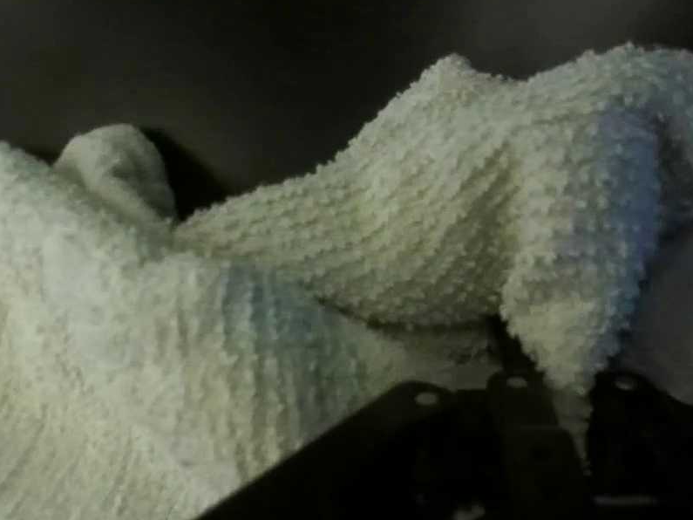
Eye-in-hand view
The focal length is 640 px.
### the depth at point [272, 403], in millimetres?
It's roughly 136 millimetres from the lens.

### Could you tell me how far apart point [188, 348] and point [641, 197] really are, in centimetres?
My estimate is 9.8 centimetres.

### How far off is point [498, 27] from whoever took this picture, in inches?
The depth is 6.6 inches.

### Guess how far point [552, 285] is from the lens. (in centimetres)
12.8 centimetres.

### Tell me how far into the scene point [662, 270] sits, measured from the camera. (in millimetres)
The camera is 133 millimetres from point [662, 270].

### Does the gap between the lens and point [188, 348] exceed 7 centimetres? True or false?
true

